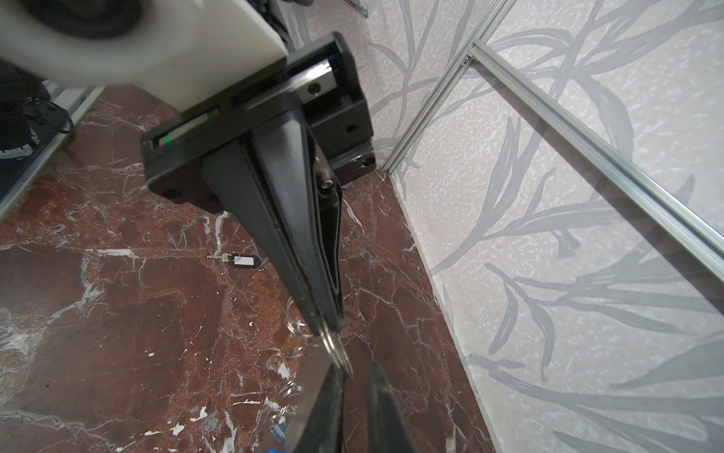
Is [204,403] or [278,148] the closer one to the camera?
[278,148]

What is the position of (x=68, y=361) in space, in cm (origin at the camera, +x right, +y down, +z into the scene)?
(-29.5, 12.9, 26.4)

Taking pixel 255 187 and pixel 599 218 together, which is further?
pixel 599 218

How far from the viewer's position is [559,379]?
421 mm

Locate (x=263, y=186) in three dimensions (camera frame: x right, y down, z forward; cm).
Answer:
(-3.5, -1.5, 10.1)

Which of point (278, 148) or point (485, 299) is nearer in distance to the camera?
point (278, 148)

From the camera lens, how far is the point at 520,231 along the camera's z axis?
50.7 cm

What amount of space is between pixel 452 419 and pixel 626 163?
0.458 meters

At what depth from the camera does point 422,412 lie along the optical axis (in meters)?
0.418

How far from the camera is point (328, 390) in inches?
3.02

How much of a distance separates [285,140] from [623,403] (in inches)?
21.53

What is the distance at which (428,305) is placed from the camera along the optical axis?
1.891 ft

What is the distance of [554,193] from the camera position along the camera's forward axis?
468 mm

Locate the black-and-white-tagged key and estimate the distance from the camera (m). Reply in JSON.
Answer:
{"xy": [244, 261], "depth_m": 0.420}

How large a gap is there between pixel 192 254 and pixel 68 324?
0.471 ft

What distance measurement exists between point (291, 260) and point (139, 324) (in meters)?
0.330

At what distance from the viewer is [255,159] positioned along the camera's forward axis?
0.342 ft

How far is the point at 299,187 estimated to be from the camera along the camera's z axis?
9.9 centimetres
